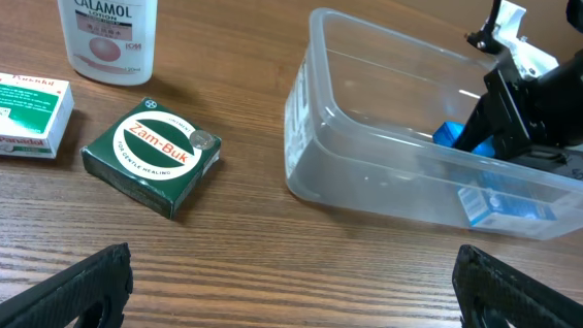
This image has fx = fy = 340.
How far past the fingertips, in the pointing direction, is the container seen at <384, 85>?
=> Approximately 251 mm
How far past the fingertips, in the pointing direction, is the box seen at <18, 105>?
=> Approximately 118 mm
what in-plane offset gets the end effector aligned with the box seen at <18, 105> in the wrist cam view
=> 167 mm left and 4 mm up
right of the claw: the container seen at <384, 85>?
=> Yes
